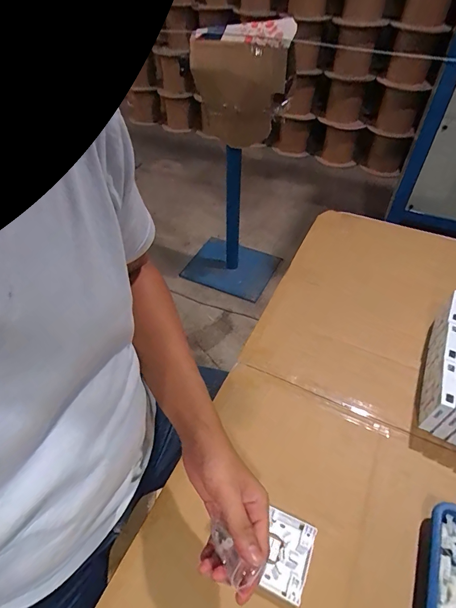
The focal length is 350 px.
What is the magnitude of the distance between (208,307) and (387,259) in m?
0.971

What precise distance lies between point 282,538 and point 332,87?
92.28 inches

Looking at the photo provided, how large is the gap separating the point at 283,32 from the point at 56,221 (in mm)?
1085

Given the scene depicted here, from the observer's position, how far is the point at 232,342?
1593 mm

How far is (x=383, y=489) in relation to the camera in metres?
0.520

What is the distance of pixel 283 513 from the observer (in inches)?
19.04

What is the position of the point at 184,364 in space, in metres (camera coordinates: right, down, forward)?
(-0.055, 0.075, 0.438)

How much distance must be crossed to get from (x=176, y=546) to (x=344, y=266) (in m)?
0.656

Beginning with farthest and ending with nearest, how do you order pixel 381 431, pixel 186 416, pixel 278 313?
pixel 278 313 > pixel 381 431 > pixel 186 416

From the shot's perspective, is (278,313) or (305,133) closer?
(278,313)

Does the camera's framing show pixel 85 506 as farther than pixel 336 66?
No

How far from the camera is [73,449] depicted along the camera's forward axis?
0.301 meters

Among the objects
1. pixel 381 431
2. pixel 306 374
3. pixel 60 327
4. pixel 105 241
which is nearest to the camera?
pixel 60 327

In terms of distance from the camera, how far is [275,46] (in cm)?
103.2

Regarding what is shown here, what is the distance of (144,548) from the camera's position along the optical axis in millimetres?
460

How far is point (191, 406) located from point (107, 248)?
0.212 m

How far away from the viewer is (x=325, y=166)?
2678mm

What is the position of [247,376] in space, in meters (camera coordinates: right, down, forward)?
(0.035, 0.132, 0.637)

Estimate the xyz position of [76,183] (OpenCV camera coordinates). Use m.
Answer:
(-0.112, -0.089, 0.260)

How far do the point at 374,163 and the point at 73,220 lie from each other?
253.0 cm

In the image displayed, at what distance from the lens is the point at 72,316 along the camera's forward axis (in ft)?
0.876

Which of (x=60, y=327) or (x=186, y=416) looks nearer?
(x=60, y=327)

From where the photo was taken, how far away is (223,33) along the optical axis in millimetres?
1091
